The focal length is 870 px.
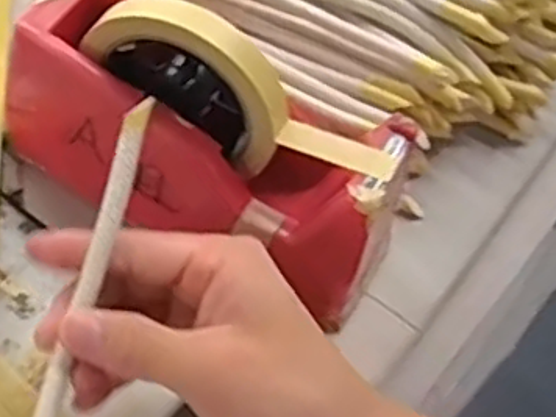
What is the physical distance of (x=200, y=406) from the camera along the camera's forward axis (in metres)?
0.327

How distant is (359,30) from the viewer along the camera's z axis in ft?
1.600

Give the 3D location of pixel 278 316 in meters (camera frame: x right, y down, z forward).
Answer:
(-0.001, 0.040, 0.346)

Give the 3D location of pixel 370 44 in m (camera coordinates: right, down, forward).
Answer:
(0.047, -0.088, 0.485)

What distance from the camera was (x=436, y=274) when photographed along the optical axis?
49.1cm

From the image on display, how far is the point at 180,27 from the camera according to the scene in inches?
14.80

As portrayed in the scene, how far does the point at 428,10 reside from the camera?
1.628ft

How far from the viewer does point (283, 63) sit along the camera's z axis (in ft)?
1.582

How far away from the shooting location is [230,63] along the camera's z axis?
1.239ft

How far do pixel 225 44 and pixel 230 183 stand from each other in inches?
2.65

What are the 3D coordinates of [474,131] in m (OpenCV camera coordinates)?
(0.108, -0.045, 0.540)

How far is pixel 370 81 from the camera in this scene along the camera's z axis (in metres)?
0.478

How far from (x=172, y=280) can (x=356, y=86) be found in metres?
0.176

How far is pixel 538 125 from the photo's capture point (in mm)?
543

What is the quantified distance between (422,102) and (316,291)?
11.9 cm
